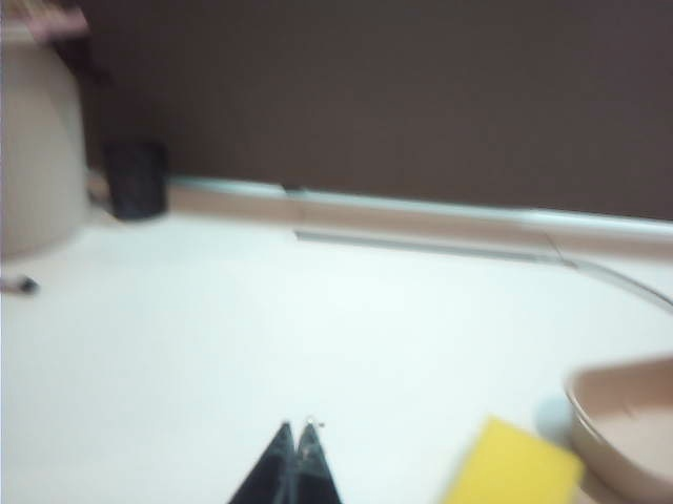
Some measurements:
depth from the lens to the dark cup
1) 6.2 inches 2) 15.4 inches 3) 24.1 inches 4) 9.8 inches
3)
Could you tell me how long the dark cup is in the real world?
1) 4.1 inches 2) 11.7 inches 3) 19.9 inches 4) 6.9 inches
1)
